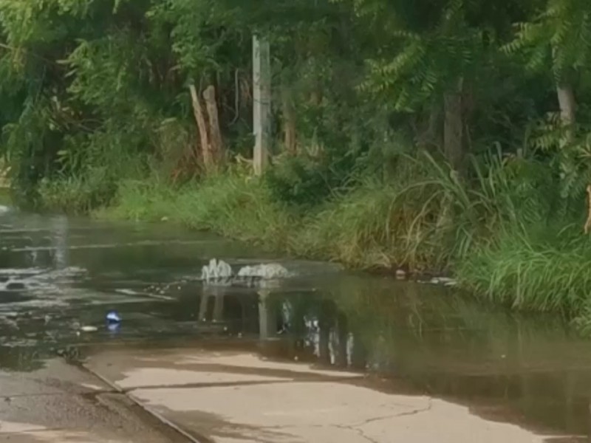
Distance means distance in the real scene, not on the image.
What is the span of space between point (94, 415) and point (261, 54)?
13098 millimetres

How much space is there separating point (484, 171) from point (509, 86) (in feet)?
3.05

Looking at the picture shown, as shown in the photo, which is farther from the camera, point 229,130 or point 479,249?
point 229,130

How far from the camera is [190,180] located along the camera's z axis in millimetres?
23609

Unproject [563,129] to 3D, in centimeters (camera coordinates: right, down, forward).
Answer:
(228, -78, 1123)

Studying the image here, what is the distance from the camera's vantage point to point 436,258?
13359 mm

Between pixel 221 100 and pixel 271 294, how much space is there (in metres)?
12.5

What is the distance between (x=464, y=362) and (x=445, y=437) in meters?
2.13

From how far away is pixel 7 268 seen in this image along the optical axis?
48.0 feet

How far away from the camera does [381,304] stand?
11.5m

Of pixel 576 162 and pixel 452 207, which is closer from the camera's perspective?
pixel 576 162

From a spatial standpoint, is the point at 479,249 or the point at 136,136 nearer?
the point at 479,249

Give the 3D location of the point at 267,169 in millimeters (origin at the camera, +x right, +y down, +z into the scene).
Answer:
(-409, -749, 18984)

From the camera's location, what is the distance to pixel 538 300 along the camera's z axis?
10883 millimetres

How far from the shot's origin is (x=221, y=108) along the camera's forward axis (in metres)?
24.3

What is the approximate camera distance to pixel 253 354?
9.08 meters

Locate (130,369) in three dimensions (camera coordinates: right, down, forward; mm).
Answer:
(-1058, 950, 8461)

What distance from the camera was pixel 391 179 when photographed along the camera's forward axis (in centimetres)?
1478

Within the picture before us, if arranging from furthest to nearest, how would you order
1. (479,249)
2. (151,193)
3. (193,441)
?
1. (151,193)
2. (479,249)
3. (193,441)

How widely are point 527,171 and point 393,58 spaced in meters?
2.30

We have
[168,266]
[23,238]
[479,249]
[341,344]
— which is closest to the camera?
[341,344]

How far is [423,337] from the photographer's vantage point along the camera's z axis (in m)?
9.80

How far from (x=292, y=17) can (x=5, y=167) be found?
19904mm
